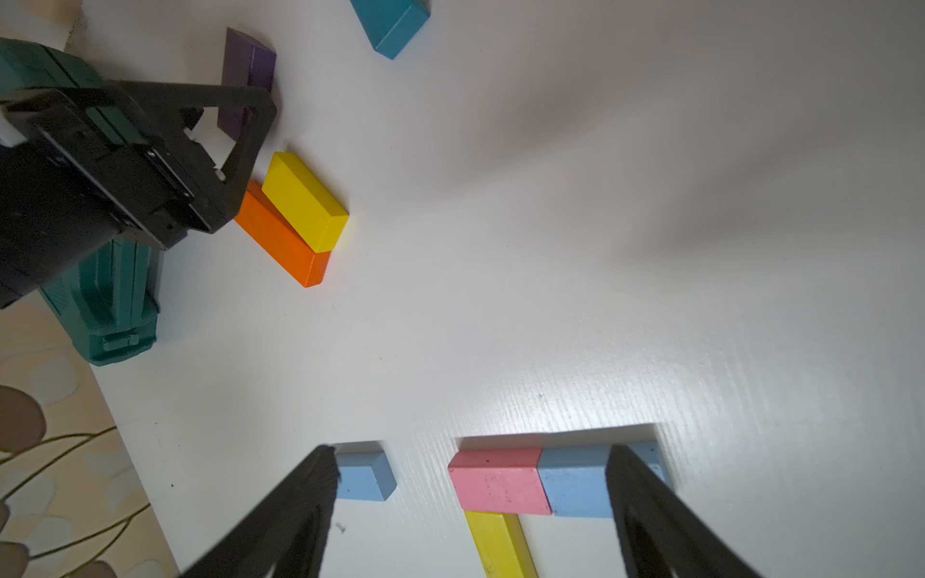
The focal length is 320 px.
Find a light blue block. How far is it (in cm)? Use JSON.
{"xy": [367, 480], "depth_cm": 23.5}
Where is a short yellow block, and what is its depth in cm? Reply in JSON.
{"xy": [313, 211], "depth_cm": 20.4}
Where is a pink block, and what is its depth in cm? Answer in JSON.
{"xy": [496, 476], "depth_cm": 18.2}
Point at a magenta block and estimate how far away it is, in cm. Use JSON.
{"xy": [248, 65], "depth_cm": 19.8}
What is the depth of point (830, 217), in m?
0.115
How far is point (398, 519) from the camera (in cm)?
24.7
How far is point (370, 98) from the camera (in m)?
0.183
